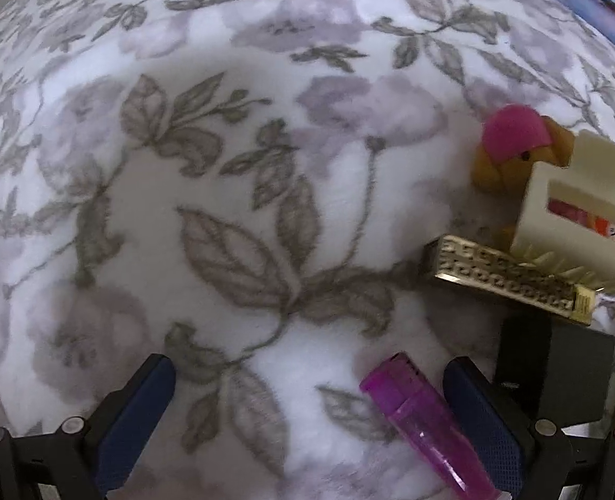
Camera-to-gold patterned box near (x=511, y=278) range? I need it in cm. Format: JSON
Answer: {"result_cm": 10}
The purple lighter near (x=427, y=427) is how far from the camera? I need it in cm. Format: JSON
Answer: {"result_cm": 9}
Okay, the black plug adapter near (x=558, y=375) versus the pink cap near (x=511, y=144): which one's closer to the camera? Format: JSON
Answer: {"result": "black plug adapter"}
